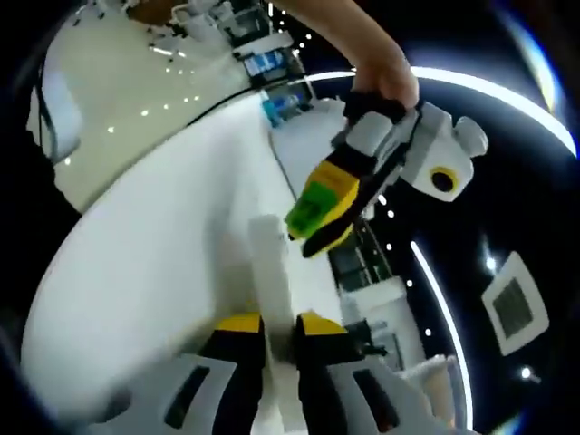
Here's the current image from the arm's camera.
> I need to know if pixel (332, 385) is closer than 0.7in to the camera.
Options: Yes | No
No
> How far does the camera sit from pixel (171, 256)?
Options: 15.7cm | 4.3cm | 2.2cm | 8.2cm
8.2cm
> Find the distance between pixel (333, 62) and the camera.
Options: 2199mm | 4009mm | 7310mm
4009mm
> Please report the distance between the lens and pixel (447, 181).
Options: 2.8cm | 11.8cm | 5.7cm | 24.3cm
11.8cm
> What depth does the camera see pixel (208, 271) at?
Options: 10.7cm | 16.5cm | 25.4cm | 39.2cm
10.7cm
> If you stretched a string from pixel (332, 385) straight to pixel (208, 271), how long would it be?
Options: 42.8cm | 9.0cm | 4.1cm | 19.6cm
9.0cm
